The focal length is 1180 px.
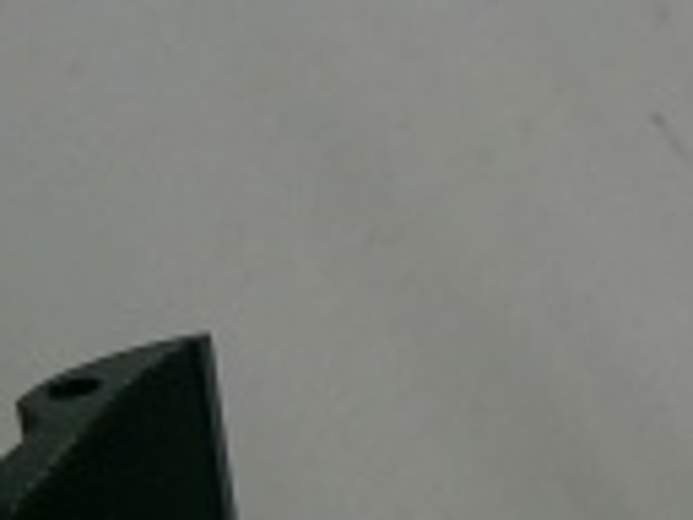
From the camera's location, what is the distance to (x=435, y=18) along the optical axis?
284 mm

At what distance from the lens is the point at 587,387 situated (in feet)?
0.828

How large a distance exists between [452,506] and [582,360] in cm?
4.2

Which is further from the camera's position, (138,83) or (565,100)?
(138,83)

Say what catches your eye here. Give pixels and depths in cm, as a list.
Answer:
- matt white sheet (592, 197): 26.4 cm

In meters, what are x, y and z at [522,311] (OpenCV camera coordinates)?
(0.039, 0.011, 0.260)

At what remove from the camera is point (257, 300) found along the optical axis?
0.272 m

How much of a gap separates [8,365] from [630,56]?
0.504 ft

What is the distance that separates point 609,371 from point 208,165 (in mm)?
102

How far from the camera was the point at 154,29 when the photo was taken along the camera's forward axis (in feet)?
0.970

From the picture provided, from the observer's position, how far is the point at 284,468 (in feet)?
0.853

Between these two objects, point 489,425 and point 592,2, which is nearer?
point 489,425

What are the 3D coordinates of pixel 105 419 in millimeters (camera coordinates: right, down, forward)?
(-16, 11, 87)

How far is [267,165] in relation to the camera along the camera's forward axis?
28.1 cm

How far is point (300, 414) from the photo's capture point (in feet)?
0.862

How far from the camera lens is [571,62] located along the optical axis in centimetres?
27.5

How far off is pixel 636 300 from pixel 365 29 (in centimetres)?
9.1
